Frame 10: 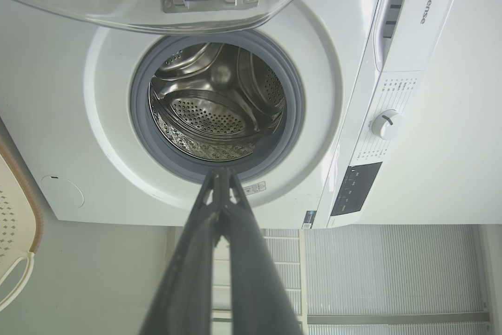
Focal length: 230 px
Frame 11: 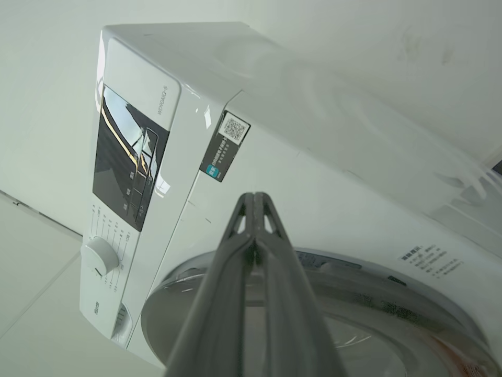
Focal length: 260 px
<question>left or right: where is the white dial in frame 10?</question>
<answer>Right</answer>
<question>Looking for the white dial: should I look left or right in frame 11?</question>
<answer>Left</answer>
